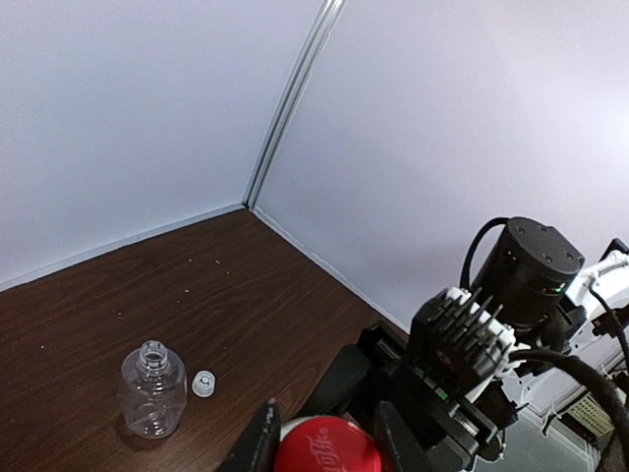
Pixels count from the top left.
<question>what is distance of the spot at pixel <357, 68> to the camera
a) 68.3 centimetres
b) 38.5 centimetres</question>
<answer>a) 68.3 centimetres</answer>
<question>How far back from the lens is the spot at pixel <324, 42>?
a) 69.9 centimetres
b) 41.4 centimetres</question>
<answer>a) 69.9 centimetres</answer>
<question>what depth is the spot at pixel <94, 26> at
a) 9.9 centimetres
b) 17.5 centimetres
c) 31.0 centimetres
d) 54.9 centimetres</question>
<answer>c) 31.0 centimetres</answer>
<question>Distance from camera: which is greater, the spot at pixel <367, 60> or the spot at pixel <406, 363>?
a) the spot at pixel <406, 363>
b) the spot at pixel <367, 60></question>
<answer>b) the spot at pixel <367, 60></answer>
<question>The spot at pixel <255, 432> — depth?
a) 14.8 centimetres
b) 7.3 centimetres
c) 30.0 centimetres</question>
<answer>b) 7.3 centimetres</answer>
<question>Work out how far the spot at pixel <153, 61> is from the camera's viewpoint.
a) 28.5 centimetres
b) 43.2 centimetres</question>
<answer>b) 43.2 centimetres</answer>
<question>What is the distance between the spot at pixel <357, 68> and the spot at pixel <367, 60>, measured point to point?
a) 5.7 centimetres
b) 3.0 centimetres</question>
<answer>b) 3.0 centimetres</answer>
